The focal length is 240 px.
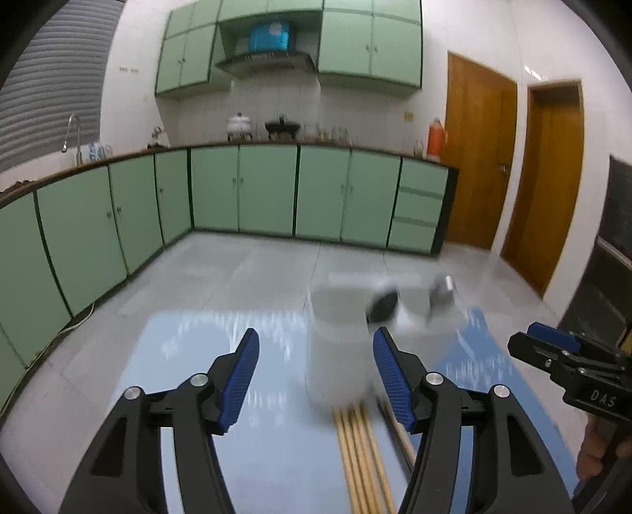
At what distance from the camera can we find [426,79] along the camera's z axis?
1.558 meters

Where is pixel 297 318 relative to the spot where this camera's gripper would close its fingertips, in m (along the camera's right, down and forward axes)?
(-0.028, 0.039, 0.227)

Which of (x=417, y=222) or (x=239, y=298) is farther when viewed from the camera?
(x=417, y=222)

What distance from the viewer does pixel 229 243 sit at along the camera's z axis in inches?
71.51

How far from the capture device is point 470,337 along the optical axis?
337mm

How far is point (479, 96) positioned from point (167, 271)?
10.216 ft

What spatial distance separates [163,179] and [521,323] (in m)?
2.688

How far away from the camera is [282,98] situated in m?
1.830

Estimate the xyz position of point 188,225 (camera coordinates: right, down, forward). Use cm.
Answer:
(-112.1, -37.9, 188.8)

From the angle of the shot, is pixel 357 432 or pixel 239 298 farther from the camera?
pixel 239 298

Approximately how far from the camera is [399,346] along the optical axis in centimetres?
19.6

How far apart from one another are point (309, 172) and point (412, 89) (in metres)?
1.093

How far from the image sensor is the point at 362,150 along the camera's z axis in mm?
1528

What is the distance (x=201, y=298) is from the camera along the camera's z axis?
118.6 centimetres

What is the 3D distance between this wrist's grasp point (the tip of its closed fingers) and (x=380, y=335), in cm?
3.7

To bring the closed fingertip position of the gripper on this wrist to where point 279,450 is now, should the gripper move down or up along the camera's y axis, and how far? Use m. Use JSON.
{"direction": "down", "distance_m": 0.140}

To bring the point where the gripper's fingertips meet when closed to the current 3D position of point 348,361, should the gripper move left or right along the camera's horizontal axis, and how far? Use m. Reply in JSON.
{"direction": "right", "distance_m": 0.027}

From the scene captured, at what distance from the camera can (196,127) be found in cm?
200.3

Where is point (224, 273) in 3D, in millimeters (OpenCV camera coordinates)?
(-569, 26, 1430)

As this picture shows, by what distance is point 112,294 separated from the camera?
1.088m

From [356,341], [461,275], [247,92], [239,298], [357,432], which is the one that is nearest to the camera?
[356,341]

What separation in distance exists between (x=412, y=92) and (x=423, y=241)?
1.261 m

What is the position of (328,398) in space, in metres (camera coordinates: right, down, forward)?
(0.013, 0.134, 0.225)

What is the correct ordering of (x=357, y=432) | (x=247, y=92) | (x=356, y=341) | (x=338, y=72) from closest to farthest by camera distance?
(x=356, y=341), (x=357, y=432), (x=338, y=72), (x=247, y=92)

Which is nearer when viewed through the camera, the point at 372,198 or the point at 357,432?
the point at 357,432

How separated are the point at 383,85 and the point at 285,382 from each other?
6.740ft

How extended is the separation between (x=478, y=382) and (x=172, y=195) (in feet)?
6.637
